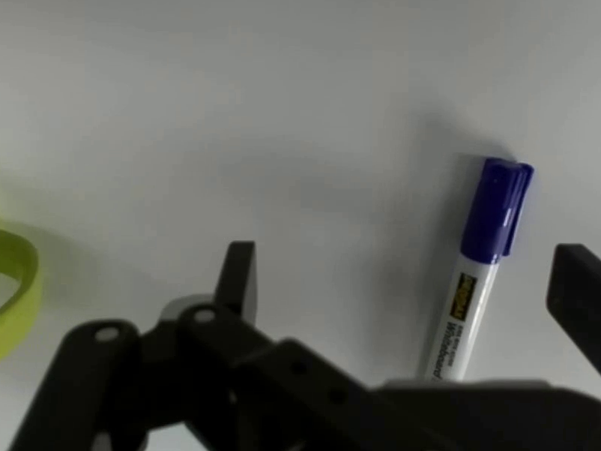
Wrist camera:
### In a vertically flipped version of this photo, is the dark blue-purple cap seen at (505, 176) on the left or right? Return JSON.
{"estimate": "right"}

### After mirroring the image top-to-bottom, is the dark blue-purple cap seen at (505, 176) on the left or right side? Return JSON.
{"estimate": "right"}

